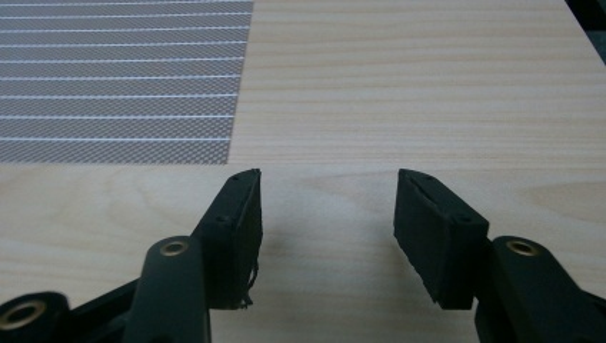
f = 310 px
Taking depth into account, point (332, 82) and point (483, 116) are 2.7in apart.
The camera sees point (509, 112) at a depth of 5.4in.
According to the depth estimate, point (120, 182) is 5.1in from the camera.
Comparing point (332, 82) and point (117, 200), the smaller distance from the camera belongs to point (117, 200).
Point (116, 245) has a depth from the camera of 4.5in.
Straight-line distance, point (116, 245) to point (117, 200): 0.7in.
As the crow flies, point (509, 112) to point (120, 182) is 6.7in.
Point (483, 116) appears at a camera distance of 5.4in.
